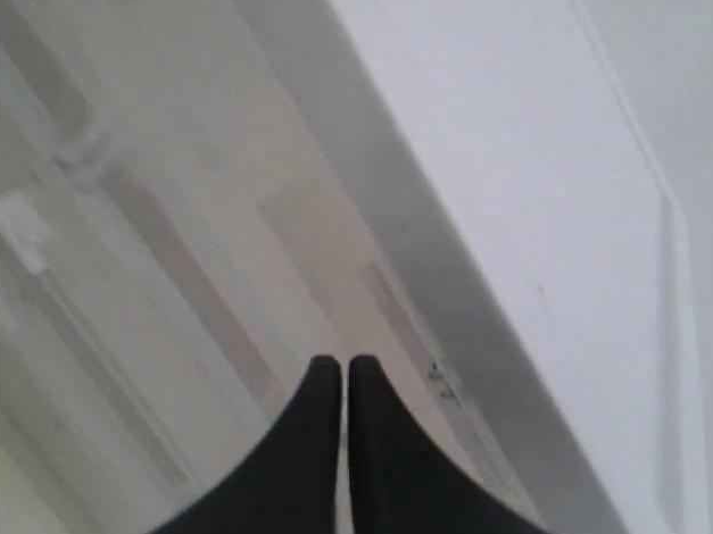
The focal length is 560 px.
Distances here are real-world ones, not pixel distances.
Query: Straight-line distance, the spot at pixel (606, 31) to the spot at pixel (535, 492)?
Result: Approximately 35.6 cm.
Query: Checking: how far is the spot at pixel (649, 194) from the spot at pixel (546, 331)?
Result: Best guess: 19.5 cm.
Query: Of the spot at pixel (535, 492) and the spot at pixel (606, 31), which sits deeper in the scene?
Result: The spot at pixel (606, 31) lies farther out.
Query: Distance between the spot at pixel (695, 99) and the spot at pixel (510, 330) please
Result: The distance is about 36.0 cm.
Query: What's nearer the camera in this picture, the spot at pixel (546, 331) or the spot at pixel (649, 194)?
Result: The spot at pixel (546, 331) is nearer.
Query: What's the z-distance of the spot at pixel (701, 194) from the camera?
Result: The spot at pixel (701, 194) sits about 41.4 cm away.
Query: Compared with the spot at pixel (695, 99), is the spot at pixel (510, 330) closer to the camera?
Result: yes
